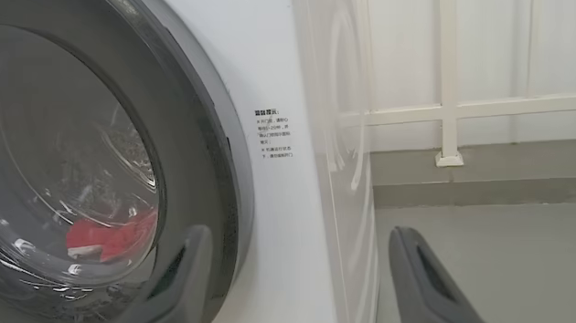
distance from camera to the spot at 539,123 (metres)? 1.171 metres
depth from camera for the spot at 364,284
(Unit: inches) 24.7 inches
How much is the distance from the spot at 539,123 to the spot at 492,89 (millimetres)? 164 millimetres
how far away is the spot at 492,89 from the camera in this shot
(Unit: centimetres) 114.3 centimetres
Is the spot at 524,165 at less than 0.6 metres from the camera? no
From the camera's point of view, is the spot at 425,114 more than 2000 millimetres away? no
